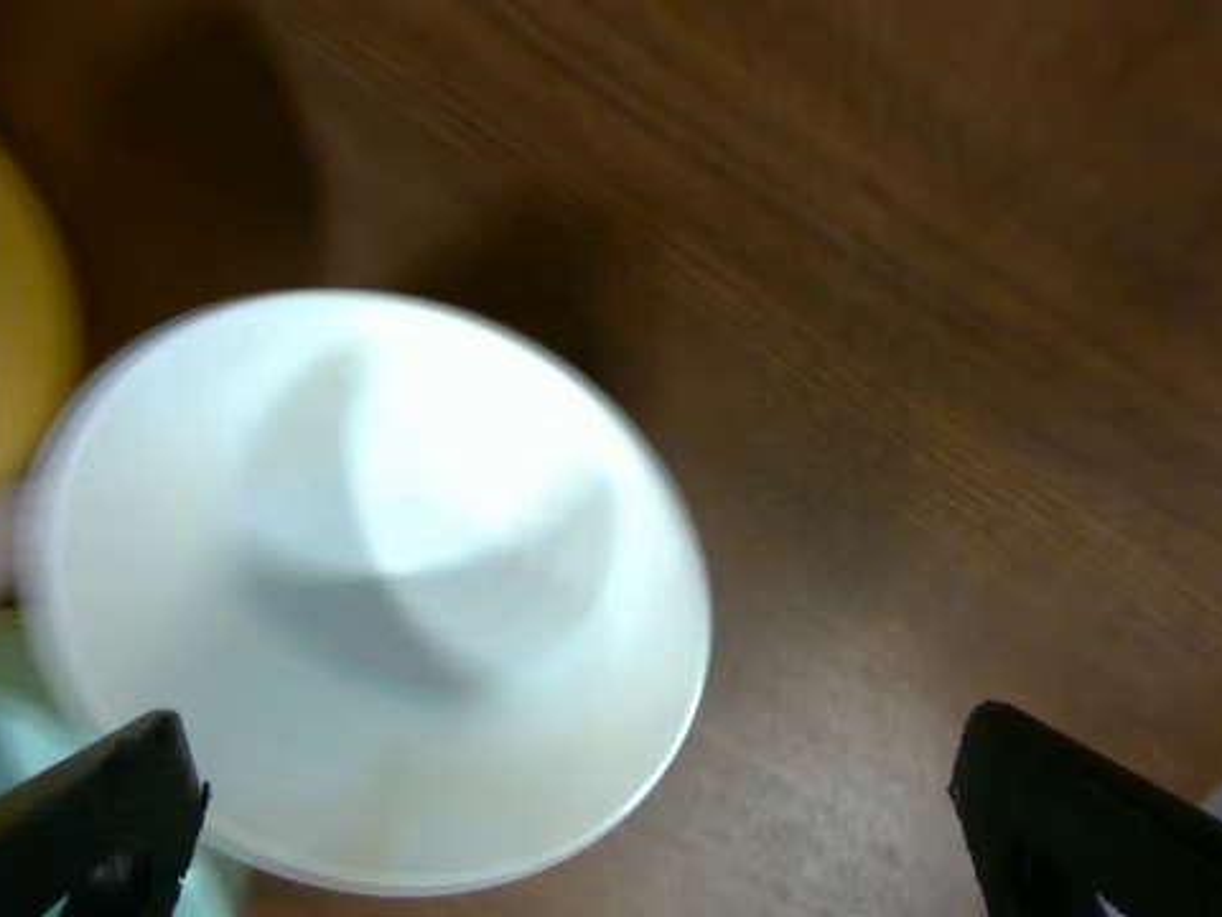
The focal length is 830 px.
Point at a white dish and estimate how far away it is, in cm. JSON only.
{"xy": [360, 556], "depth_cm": 19.3}
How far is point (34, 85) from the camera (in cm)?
16.3
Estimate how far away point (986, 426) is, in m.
0.175
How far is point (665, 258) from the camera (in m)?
0.167
